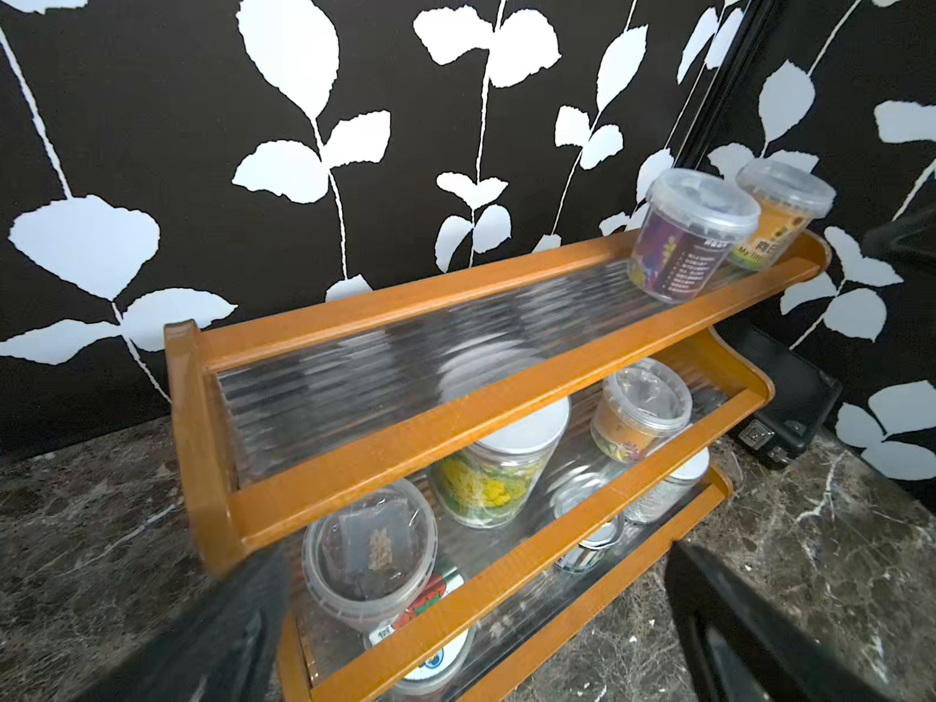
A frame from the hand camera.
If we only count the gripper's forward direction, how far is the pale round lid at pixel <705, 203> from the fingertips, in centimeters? Around 18.7 cm forward.
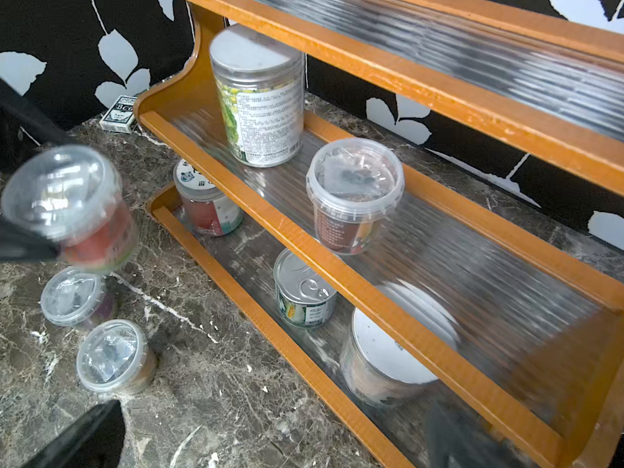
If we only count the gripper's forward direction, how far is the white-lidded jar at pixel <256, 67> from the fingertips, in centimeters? Around 21.8 cm forward.
